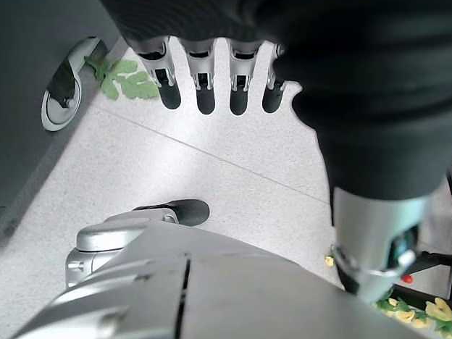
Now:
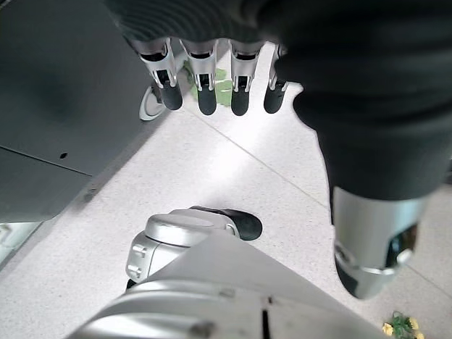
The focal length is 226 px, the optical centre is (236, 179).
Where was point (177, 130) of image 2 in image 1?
[96, 133]
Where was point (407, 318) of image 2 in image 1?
hidden
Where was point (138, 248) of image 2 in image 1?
[74, 264]
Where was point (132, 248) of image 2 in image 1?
[68, 266]
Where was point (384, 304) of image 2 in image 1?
[325, 244]
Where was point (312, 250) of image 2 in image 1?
[259, 217]
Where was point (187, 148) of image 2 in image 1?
[114, 151]
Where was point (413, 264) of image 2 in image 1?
hidden
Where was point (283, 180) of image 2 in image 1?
[220, 160]
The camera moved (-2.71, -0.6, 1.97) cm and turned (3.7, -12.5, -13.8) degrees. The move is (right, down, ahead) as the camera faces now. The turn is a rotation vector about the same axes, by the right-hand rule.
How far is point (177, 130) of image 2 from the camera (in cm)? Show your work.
Same point in image 1: (96, 133)
Lens distortion: small
Corrected for the turn = (96, 133) rotated by (-3.7, 12.5, 13.8) degrees = (169, 129)
Disparity in x = 169 - 177 = -8 px, too small to triangulate
Depth by eye ≈ 65.1 cm
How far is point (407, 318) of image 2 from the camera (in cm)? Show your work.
Same point in image 1: hidden, so can't triangulate
Depth by eye ≈ 52.5 cm
